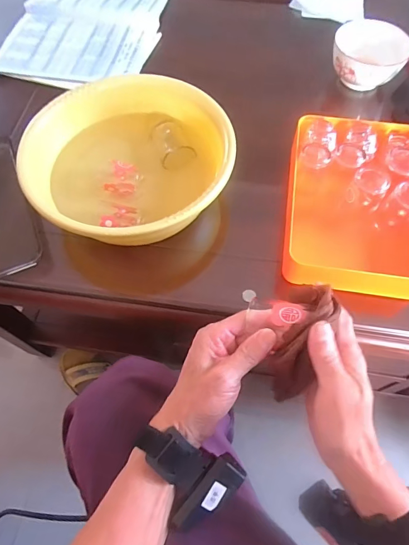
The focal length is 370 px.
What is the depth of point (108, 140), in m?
0.502
